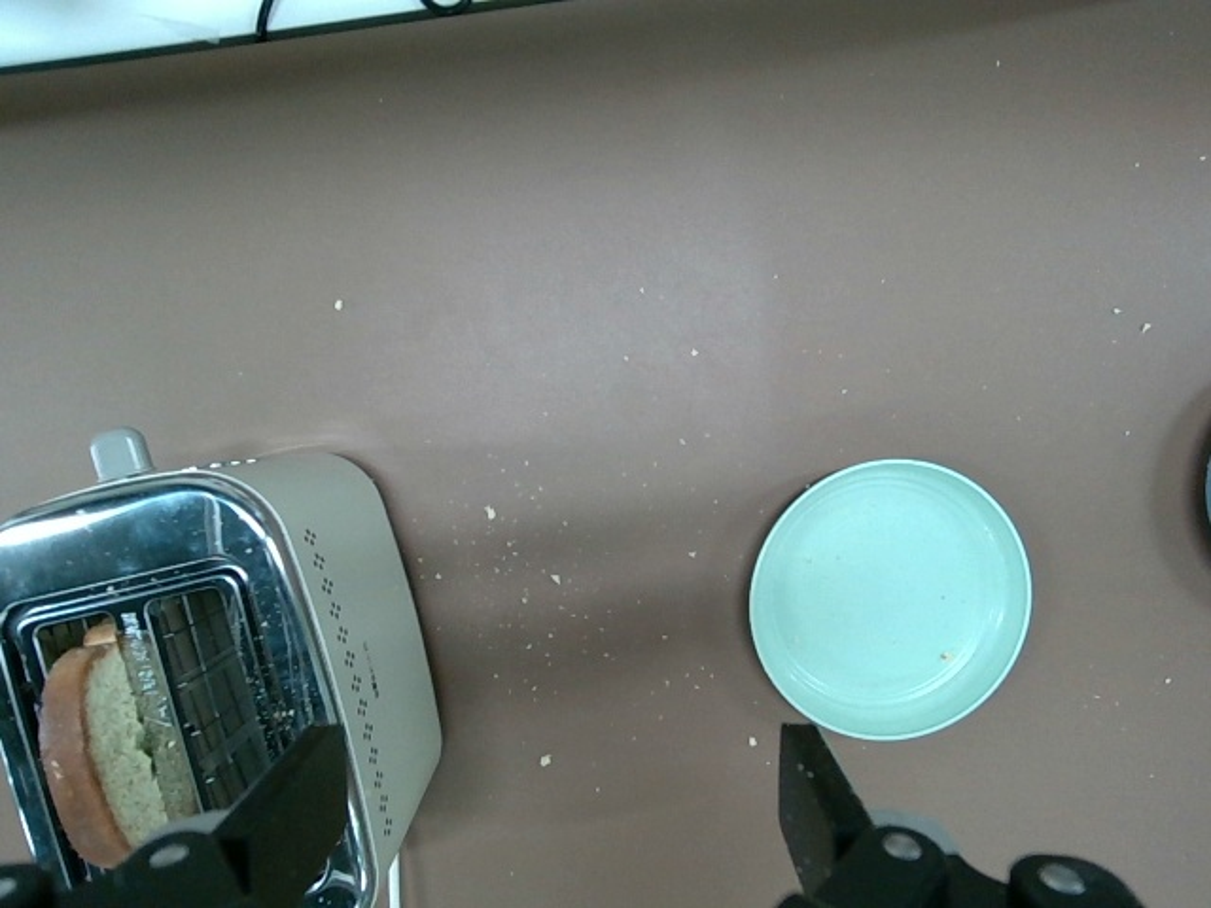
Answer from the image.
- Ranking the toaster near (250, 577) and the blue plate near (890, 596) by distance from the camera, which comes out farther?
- The blue plate.
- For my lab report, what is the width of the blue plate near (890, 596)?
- Approx. 0.200 metres.
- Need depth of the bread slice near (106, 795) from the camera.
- Approx. 0.305 metres.
